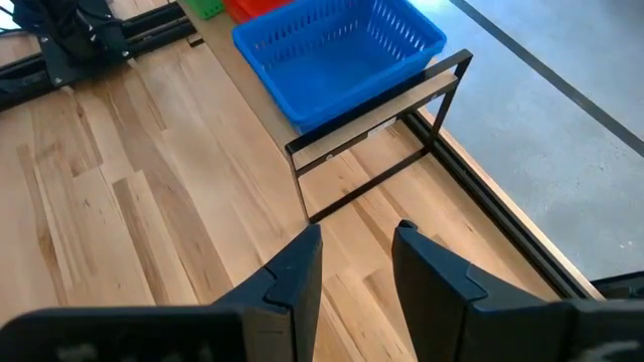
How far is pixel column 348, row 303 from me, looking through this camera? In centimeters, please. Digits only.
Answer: 38.7
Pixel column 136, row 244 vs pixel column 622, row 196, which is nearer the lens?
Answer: pixel column 136, row 244
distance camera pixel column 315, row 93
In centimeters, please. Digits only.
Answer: 33.9
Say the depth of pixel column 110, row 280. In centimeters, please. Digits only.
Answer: 39.8
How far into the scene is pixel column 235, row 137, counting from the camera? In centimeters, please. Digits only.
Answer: 48.9
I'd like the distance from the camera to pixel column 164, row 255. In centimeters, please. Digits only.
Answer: 41.1
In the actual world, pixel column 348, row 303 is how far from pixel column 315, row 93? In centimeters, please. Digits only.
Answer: 24.3
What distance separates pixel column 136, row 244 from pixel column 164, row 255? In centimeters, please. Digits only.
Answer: 4.2
